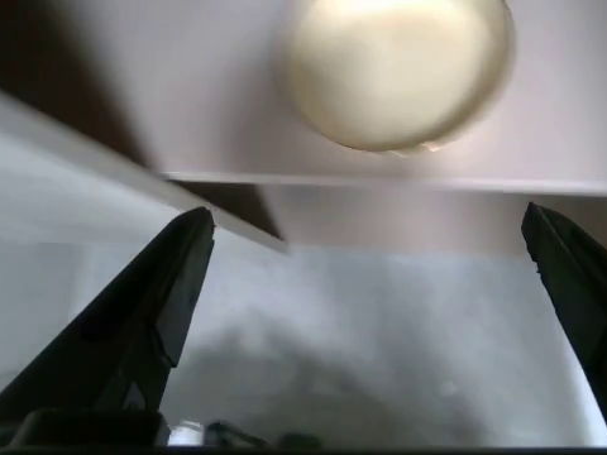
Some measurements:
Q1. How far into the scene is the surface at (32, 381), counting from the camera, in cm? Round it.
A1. 7 cm.

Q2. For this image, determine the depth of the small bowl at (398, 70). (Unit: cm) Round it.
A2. 27 cm.

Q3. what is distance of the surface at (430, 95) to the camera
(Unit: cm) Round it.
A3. 27 cm.

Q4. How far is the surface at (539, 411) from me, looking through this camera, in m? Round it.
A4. 0.53 m.

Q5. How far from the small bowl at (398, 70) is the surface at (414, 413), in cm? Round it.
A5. 49 cm.

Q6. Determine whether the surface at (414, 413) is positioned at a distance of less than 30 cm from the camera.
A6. No.

